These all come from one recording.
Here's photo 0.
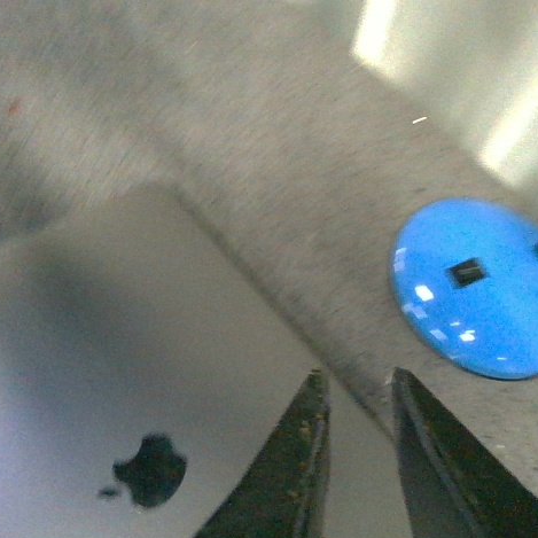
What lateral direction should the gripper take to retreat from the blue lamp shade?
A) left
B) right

A

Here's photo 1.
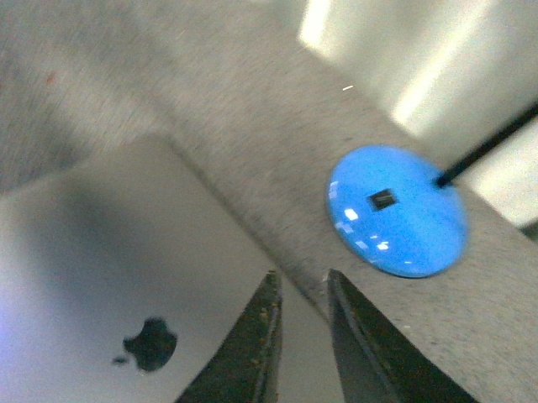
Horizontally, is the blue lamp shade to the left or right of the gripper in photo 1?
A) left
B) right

B

